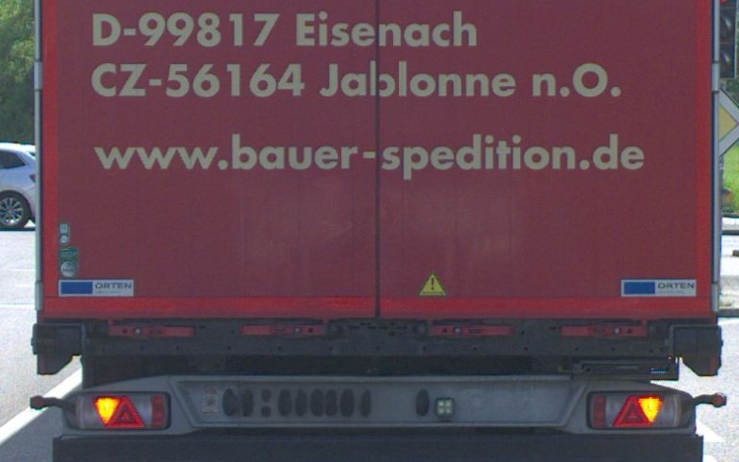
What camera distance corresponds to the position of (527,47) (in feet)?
39.0

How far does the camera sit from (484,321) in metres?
11.9

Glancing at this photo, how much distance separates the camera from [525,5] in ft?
39.4

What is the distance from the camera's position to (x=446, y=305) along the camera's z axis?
39.1ft

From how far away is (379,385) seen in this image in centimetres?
1410

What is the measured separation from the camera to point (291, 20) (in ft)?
38.8

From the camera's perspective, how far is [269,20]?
1183cm

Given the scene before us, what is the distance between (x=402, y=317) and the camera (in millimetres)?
11918

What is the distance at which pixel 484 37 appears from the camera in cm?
1205
